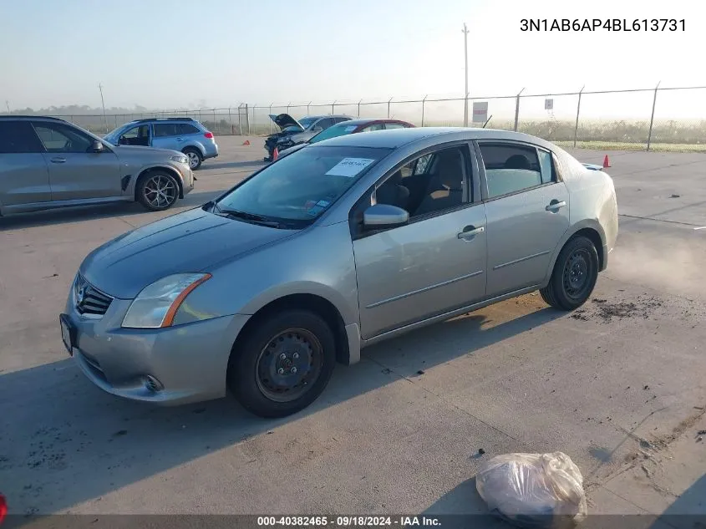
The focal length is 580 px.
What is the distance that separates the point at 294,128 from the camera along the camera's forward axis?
21.0 m

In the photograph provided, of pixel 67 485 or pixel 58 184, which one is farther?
pixel 58 184

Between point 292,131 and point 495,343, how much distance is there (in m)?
16.9

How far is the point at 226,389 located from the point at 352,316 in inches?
36.4

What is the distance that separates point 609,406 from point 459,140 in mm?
2201

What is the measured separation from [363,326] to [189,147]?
1592 cm

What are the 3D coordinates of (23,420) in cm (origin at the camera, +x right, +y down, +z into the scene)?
(-209, 99, 371)

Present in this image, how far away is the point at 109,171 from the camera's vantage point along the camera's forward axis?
10086 millimetres

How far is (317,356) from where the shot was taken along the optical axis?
3.77 metres

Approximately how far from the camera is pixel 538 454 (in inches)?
125

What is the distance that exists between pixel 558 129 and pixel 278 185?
40176 mm

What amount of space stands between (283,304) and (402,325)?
1012 millimetres

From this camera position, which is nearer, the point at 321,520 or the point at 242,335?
the point at 321,520

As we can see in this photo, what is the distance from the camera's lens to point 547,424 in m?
3.54

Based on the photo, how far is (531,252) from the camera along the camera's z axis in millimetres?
4848

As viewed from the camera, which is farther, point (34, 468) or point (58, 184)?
point (58, 184)

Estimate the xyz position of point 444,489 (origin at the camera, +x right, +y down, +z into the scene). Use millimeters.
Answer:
(466, 1150, 2992)

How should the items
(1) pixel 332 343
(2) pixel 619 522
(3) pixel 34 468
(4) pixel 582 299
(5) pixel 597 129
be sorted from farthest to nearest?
(5) pixel 597 129 → (4) pixel 582 299 → (1) pixel 332 343 → (3) pixel 34 468 → (2) pixel 619 522

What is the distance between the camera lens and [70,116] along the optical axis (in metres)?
37.8

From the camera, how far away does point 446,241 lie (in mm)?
4242

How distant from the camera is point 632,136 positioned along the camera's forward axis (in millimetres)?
35031

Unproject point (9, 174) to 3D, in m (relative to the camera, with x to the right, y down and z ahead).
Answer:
(-5.42, -1.42, 9.23)

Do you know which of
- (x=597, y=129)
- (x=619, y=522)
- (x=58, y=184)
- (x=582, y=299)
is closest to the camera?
(x=619, y=522)
